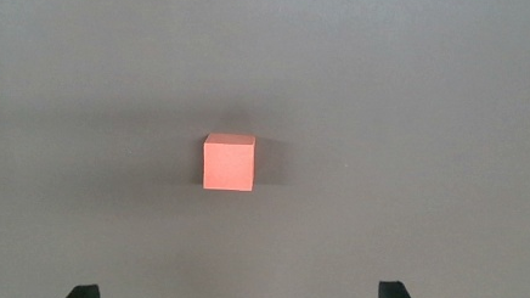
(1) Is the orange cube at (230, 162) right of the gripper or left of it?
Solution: Left.
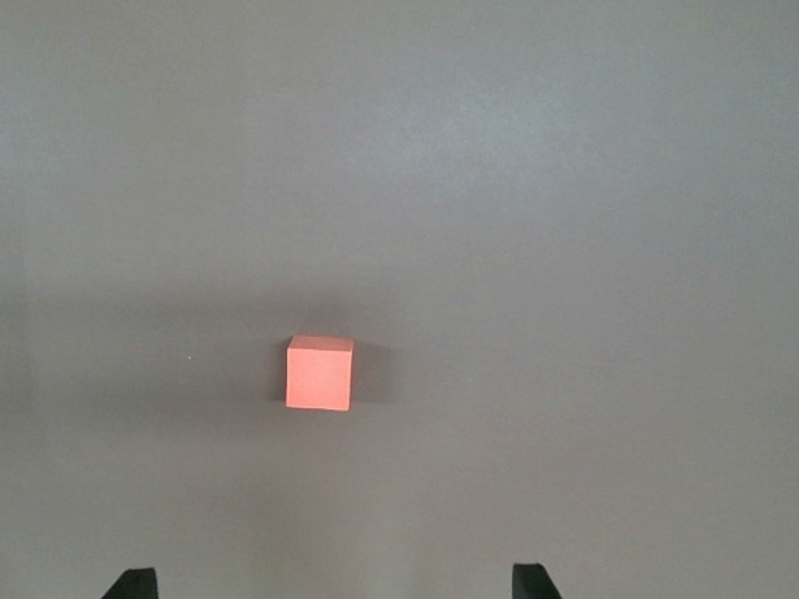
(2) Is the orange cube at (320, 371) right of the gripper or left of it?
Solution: Left.
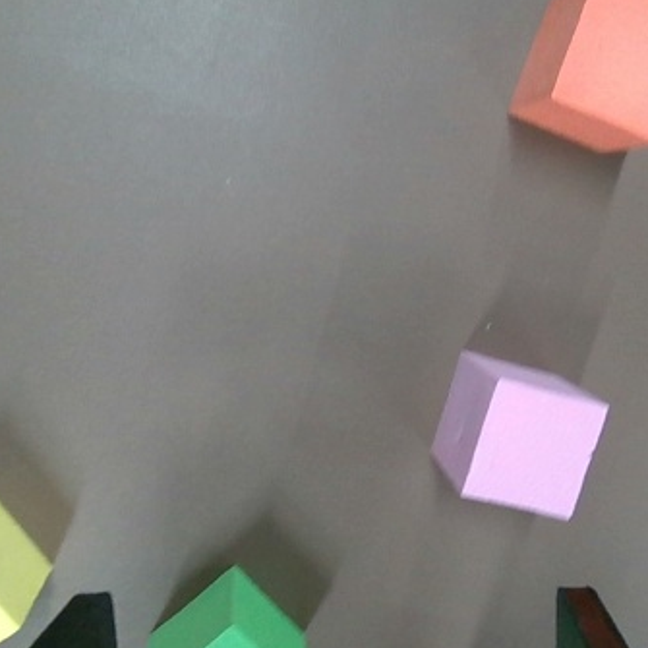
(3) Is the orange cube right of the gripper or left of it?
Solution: Right.
